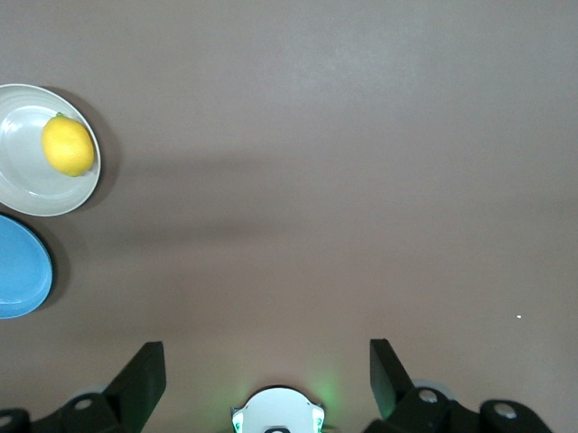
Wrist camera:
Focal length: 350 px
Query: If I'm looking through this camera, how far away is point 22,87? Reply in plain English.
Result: The distance between the lens and point 22,87 is 493 millimeters.
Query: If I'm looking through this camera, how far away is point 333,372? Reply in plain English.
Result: The distance between the lens and point 333,372 is 689 millimeters.
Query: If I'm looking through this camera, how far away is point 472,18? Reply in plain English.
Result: The distance between the lens and point 472,18 is 509 millimeters.
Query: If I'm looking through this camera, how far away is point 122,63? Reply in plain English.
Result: The distance between the lens and point 122,63 is 510 millimeters.
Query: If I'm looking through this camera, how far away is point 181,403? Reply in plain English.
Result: The distance between the lens and point 181,403 is 699 millimeters.
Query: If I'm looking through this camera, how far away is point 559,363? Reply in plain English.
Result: The distance between the lens and point 559,363 is 705 millimeters.
